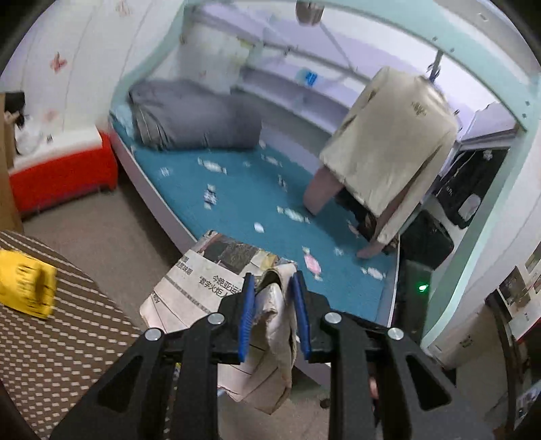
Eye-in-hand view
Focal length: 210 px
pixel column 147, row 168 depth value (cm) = 81
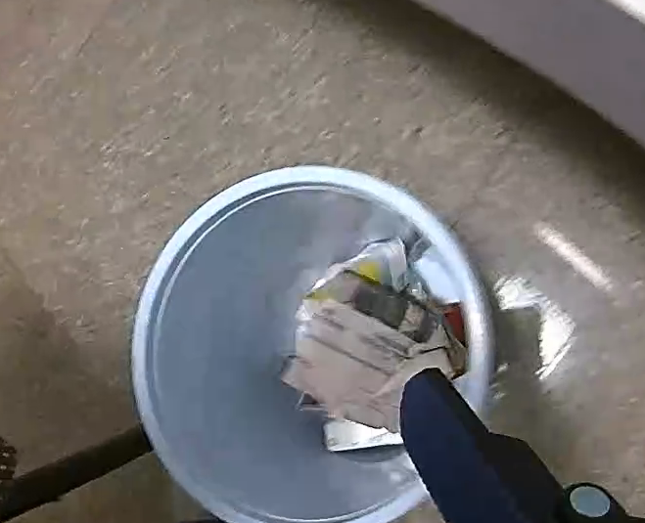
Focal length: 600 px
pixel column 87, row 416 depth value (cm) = 76
